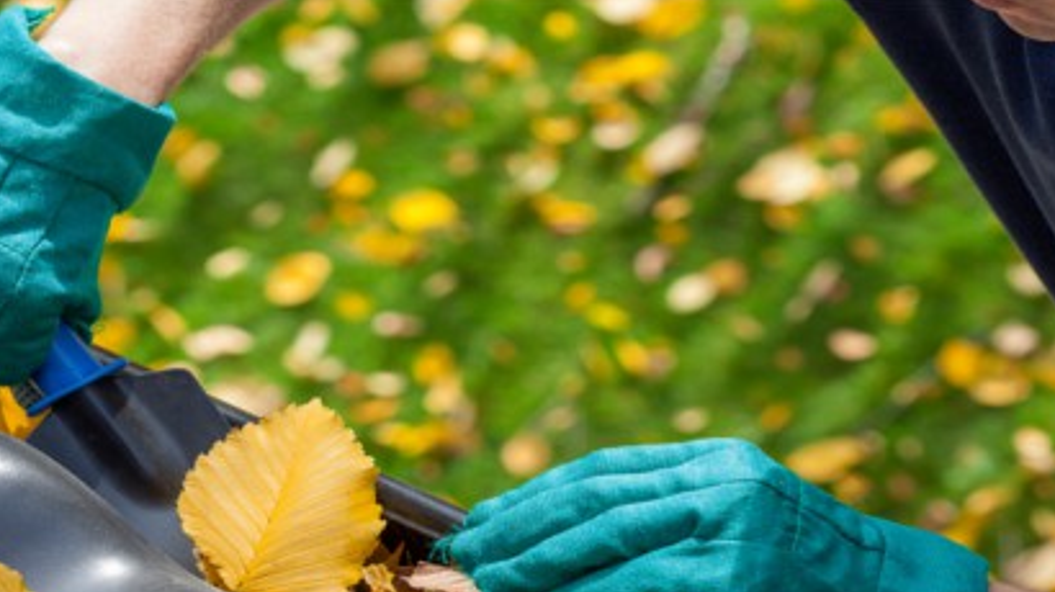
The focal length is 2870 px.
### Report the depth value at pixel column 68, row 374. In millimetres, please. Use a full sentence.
The camera is separated from pixel column 68, row 374 by 1253 mm.

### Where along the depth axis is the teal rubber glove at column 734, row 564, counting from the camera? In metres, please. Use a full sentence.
Seen from the camera, the teal rubber glove at column 734, row 564 lies at a depth of 1.143 m.

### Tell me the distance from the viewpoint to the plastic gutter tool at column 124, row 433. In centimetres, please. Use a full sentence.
The distance between the lens and the plastic gutter tool at column 124, row 433 is 122.6 cm.

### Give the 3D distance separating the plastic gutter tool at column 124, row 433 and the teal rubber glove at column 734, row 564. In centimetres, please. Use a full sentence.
The segment joining the plastic gutter tool at column 124, row 433 and the teal rubber glove at column 734, row 564 has a length of 27.2 cm.

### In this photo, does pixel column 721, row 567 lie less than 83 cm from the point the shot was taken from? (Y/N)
N

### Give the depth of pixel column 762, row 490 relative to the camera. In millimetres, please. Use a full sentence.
Measured from the camera, pixel column 762, row 490 is 1181 mm away.

